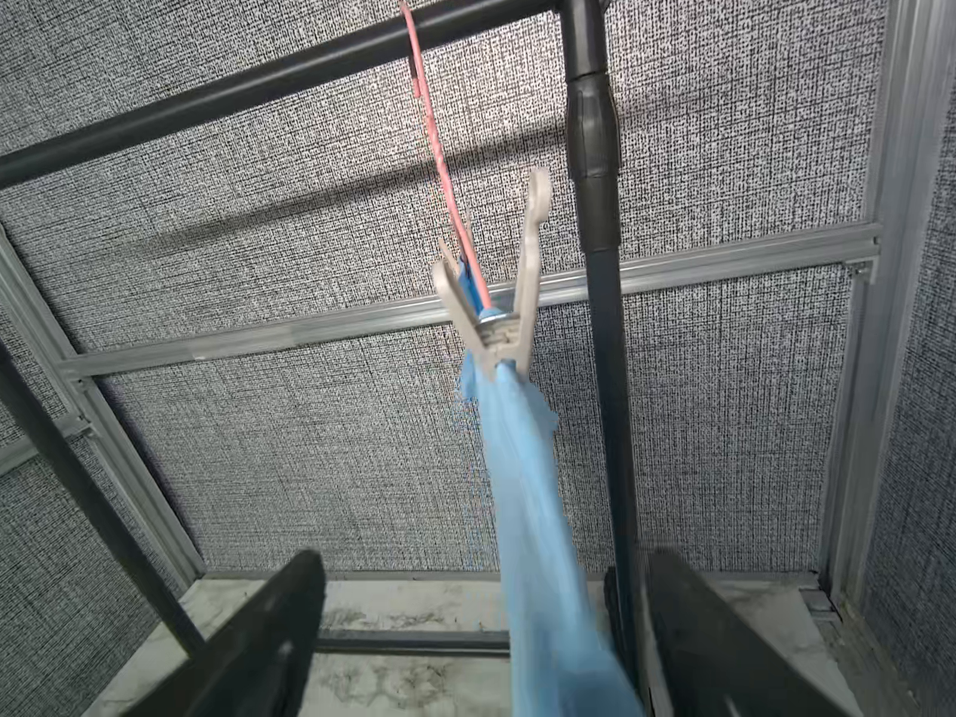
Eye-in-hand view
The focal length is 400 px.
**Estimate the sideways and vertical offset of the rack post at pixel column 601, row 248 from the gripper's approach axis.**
right: 7.1 cm / up: 2.7 cm

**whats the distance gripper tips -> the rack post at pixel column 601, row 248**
20.8 cm

